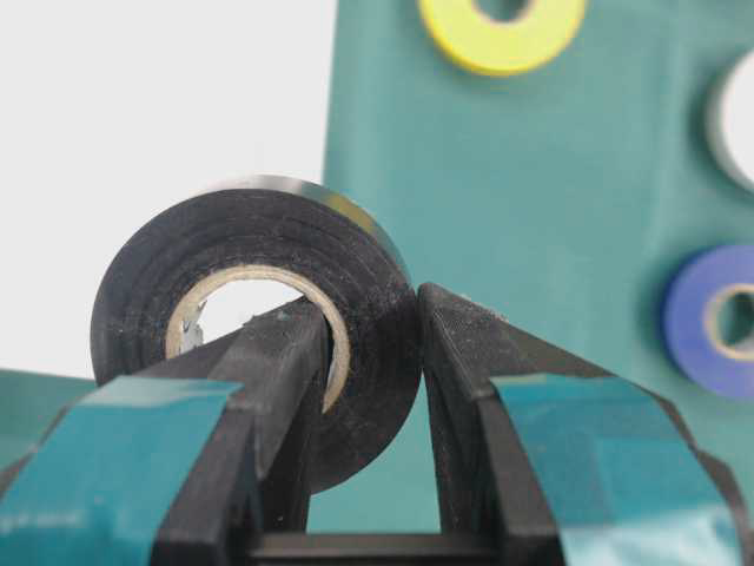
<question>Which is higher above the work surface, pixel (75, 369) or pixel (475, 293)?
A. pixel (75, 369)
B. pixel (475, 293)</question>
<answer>A. pixel (75, 369)</answer>
